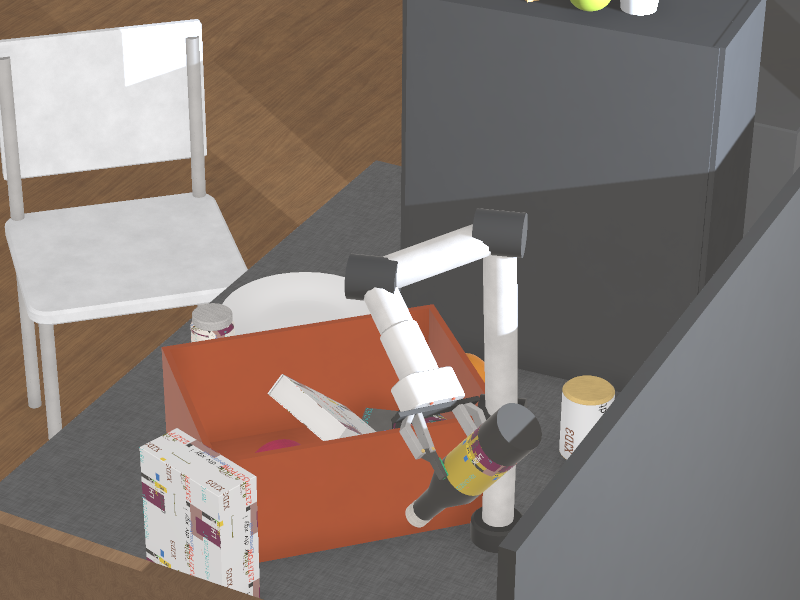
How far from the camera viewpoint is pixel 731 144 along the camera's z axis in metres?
3.109

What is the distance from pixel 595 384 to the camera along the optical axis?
3.094 metres

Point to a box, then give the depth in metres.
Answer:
[200,512], 2.749 metres

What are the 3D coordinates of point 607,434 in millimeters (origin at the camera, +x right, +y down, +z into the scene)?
(228, 148, 2408)

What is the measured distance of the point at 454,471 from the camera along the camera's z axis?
2.515 meters

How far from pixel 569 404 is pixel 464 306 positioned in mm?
316

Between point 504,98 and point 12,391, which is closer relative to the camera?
point 504,98

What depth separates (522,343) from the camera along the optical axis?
3.309 metres

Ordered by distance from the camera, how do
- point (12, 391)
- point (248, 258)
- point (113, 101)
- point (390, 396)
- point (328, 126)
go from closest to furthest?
point (390, 396), point (113, 101), point (12, 391), point (248, 258), point (328, 126)

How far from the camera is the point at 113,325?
5030mm

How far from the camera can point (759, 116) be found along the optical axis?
4.441m

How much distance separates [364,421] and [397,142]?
9.096 ft

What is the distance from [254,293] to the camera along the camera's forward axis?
3491 mm

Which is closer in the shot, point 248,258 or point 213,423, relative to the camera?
point 213,423

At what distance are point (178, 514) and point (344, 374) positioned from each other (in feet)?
1.503

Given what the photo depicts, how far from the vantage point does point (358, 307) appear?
3.467 m

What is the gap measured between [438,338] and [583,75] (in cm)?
42.6

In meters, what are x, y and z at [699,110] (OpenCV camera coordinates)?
(0.411, -0.260, 3.006)

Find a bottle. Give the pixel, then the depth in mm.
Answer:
(479,461), 2482 mm
